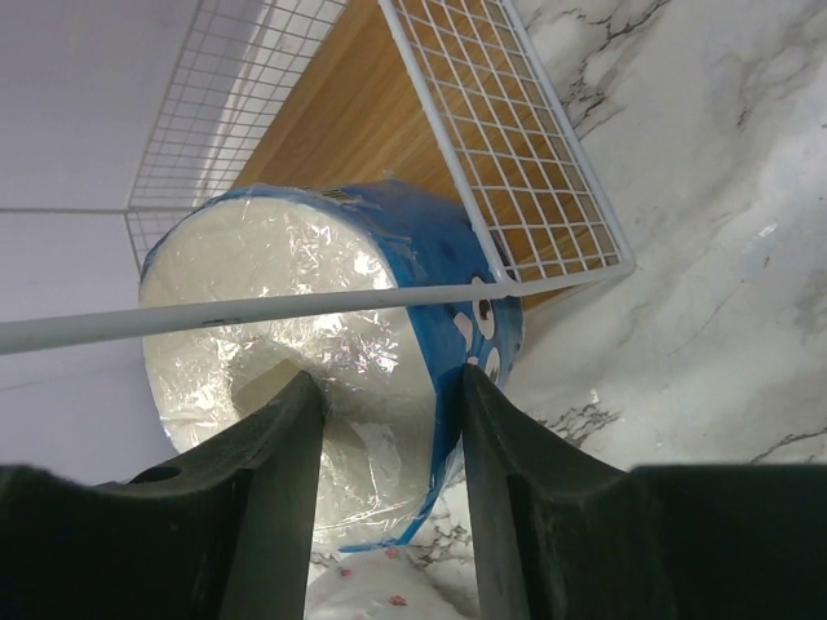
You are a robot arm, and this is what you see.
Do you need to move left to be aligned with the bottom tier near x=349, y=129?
yes
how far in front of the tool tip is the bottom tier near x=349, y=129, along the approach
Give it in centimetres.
18.0
